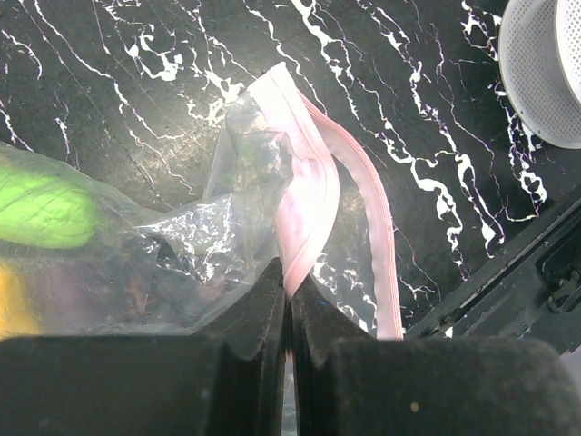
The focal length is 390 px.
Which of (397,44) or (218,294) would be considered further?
(397,44)

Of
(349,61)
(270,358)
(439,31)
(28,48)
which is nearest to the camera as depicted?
(270,358)

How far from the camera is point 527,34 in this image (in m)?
0.387

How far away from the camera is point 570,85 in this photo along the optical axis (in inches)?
13.42

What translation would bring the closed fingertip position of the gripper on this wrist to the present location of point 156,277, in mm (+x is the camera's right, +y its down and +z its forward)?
(-101, 26, 151)

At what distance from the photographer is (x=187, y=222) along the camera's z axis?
31.1cm

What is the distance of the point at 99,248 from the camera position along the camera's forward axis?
0.283 m

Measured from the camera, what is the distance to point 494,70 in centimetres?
39.9

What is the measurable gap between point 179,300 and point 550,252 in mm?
389

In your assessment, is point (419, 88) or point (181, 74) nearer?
point (181, 74)

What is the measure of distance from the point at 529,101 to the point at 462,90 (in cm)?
7.7

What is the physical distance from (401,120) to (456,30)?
0.110 metres

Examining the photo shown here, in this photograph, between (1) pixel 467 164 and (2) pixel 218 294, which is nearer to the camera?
(2) pixel 218 294

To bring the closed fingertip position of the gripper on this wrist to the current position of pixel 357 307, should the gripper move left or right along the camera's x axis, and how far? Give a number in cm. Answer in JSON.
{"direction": "right", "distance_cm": 6.3}

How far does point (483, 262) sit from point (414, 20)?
250mm

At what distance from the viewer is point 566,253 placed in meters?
0.424

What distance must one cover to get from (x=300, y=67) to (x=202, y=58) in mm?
84

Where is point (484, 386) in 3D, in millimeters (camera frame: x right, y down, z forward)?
(15, 13, 31)

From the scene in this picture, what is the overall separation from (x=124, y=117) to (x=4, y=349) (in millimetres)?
308

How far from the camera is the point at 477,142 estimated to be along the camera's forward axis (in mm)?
396

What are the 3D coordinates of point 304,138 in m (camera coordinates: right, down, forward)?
(0.005, -0.027, 0.136)

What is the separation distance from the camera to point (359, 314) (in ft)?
1.188

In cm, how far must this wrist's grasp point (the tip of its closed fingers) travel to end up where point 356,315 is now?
23.3

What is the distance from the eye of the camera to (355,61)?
1.174ft

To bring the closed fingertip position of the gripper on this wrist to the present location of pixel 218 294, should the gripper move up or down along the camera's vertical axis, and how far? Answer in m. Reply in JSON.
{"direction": "down", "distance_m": 0.041}

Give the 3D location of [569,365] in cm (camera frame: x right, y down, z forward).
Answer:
(31.9, 16.8, 43.8)

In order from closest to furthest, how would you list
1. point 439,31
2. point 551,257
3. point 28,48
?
point 28,48, point 439,31, point 551,257
